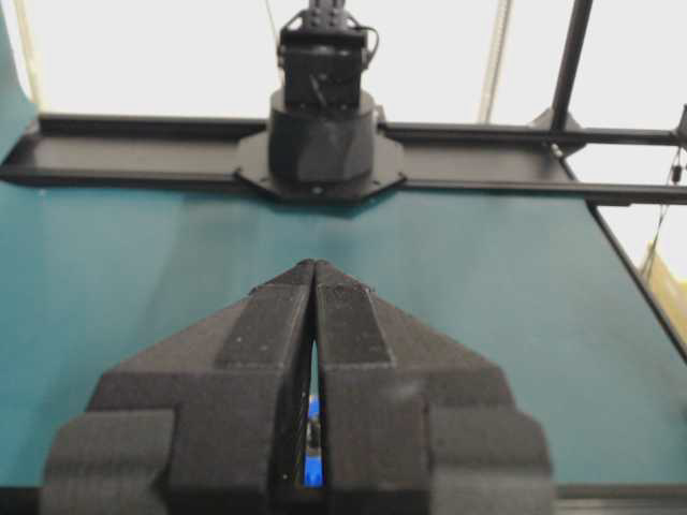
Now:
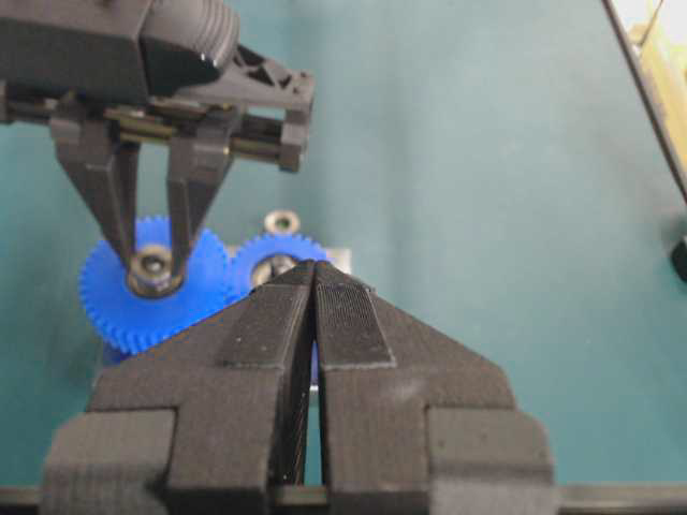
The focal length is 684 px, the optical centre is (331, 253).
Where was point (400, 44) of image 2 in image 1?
[425, 259]
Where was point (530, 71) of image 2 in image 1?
[544, 278]
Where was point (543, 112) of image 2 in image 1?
[560, 311]
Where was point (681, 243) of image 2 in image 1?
out of view
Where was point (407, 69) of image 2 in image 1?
[432, 278]
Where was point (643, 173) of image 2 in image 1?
[661, 360]
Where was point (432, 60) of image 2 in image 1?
[454, 271]
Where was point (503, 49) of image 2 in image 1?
[518, 262]
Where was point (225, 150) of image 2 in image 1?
hidden
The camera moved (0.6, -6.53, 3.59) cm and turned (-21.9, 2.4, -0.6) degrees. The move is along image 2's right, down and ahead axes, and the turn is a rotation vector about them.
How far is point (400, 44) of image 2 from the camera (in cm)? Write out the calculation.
In image 1: (425, 259)
Lens distortion: small
Without the rotation = (425, 259) rotated by (21.9, -2.4, 0.6) degrees = (403, -13)
Parallax in y = -13 − 44 = -57 px
Pixels from centre = -13 − 253 = -266 px
Depth = (focal length × move down − pixels from centre × move ahead) ÷ parallax = (684 × (-6.53) − (-266) × 3.59) ÷ (-57) = (-4466.52 − (-954.94)) ÷ (-57) = -3511.58 ÷ (-57) = 61.6 cm
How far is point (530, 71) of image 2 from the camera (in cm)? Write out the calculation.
In image 1: (544, 278)
Lens distortion: small
Without the rotation = (544, 278) rotated by (21.9, -2.4, 0.6) degrees = (526, 10)
Parallax in y = 10 − 71 = -61 px
Pixels from centre = 10 − 253 = -243 px
Depth = (focal length × move down − pixels from centre × move ahead) ÷ parallax = (684 × (-6.53) − (-243) × 3.59) ÷ (-61) = (-4466.52 − (-872.37)) ÷ (-61) = -3594.15 ÷ (-61) = 58.9 cm
